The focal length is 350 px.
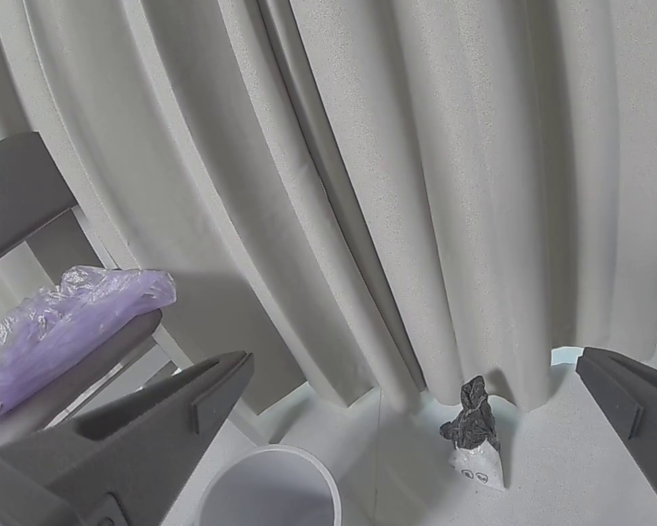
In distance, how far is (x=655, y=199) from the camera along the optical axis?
1.116 ft

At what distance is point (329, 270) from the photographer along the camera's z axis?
0.508 metres

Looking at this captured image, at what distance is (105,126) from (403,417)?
2.604 ft

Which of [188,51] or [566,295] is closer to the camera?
[188,51]

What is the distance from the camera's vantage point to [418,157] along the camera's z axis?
40.4cm

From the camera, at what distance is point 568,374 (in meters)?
0.647

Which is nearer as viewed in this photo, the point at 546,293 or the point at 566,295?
the point at 546,293

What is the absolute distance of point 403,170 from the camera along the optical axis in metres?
0.410

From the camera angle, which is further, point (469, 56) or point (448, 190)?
point (448, 190)

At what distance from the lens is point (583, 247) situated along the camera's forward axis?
0.472 m

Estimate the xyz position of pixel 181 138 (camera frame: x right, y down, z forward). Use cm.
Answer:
(-23.3, -17.9, 51.1)

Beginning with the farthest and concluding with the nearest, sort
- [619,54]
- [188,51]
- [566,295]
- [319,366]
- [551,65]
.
[319,366], [566,295], [188,51], [551,65], [619,54]

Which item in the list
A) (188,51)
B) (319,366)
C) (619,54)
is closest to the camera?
(619,54)

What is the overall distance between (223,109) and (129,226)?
281 mm

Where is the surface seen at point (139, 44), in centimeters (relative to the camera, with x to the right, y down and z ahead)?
(-30.8, -30.9, 45.0)

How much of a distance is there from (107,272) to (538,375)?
2.577 ft

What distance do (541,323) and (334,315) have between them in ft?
1.217

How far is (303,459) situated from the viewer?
515 mm

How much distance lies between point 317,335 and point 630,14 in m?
0.706

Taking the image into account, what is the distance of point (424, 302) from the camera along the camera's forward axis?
533 millimetres

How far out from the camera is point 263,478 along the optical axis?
56.8 cm

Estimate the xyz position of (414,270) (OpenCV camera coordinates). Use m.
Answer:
(0.123, 0.013, 0.500)

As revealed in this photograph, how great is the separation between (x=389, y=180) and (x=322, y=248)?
0.133 metres
